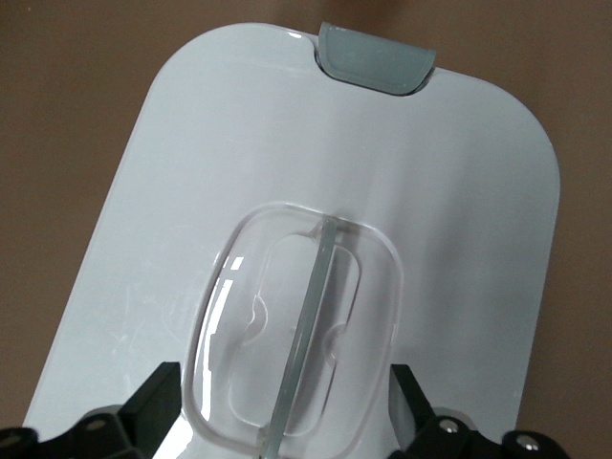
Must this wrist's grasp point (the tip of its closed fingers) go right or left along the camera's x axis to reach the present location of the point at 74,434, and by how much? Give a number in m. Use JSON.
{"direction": "left", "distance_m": 0.055}

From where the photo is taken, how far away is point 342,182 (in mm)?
194

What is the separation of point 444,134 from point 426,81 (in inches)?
1.26

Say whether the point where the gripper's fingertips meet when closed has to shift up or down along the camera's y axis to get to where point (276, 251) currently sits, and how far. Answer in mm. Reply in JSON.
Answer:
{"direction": "up", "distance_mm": 53}

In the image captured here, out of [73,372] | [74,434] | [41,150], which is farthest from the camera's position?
[41,150]

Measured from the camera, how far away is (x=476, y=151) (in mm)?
196

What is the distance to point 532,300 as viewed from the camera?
18.5 centimetres

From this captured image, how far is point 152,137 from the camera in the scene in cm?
19.7

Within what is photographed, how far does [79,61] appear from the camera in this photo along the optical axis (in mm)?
334

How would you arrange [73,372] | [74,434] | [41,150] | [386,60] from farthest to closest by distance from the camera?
[41,150]
[386,60]
[73,372]
[74,434]

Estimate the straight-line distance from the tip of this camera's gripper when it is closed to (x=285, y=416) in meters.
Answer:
0.032

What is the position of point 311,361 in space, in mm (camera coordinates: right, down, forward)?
(1, 64, 185)

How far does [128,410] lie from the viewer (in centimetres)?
11.6

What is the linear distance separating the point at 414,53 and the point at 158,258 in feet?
0.583

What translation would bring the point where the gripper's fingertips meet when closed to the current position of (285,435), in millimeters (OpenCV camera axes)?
(-1, 37, 17)

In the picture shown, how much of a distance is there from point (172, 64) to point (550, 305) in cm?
31.1

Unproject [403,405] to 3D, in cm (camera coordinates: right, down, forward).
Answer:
(3.2, 5.9, 12.6)

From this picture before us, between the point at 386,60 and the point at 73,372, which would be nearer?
the point at 73,372

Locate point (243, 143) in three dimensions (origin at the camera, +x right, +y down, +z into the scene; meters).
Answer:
(-0.035, -0.048, 0.198)

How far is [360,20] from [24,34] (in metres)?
0.308

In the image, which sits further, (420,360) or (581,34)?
(581,34)

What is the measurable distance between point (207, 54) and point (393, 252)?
15.0 centimetres

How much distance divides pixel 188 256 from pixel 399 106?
5.40 inches

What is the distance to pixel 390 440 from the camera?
0.589ft

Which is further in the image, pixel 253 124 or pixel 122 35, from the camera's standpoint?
pixel 122 35

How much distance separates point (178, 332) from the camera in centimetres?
18.5

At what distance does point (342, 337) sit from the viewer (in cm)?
18.7
